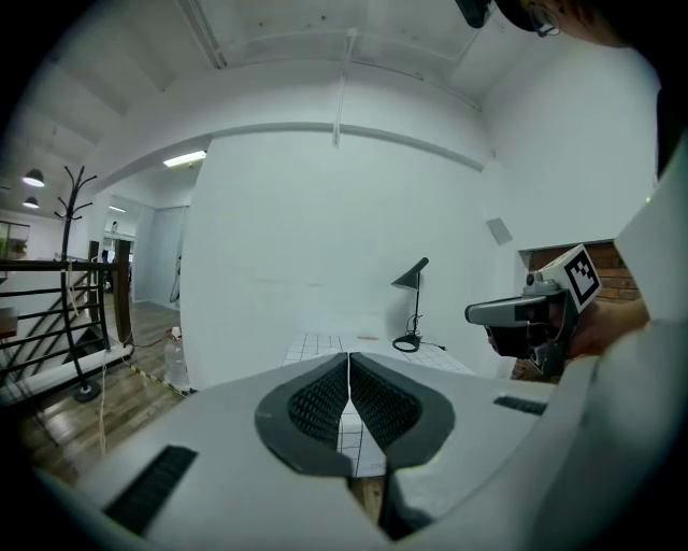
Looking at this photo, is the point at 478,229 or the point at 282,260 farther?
the point at 478,229

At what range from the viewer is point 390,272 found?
3.244 ft

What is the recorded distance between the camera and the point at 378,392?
76 mm

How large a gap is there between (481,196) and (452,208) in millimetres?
386

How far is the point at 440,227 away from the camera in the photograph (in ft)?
3.317

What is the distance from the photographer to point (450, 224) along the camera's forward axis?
101.8cm

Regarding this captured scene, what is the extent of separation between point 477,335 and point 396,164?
1.459m

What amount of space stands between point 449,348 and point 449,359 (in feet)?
1.531

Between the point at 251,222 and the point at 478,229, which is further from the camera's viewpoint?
the point at 478,229

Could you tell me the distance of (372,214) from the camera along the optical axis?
976mm

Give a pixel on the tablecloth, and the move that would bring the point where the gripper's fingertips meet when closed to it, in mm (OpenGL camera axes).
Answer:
(311, 347), offset (-171, -307, -643)

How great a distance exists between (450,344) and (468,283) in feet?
1.560

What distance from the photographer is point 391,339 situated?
936 millimetres

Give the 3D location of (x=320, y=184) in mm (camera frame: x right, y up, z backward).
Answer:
(-149, 571, -951)

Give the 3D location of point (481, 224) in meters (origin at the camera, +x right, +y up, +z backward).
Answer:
(1.090, 0.398, -1.040)

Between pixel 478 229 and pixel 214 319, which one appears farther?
pixel 478 229

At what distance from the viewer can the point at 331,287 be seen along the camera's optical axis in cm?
96.3

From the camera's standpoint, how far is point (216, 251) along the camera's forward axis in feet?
2.974
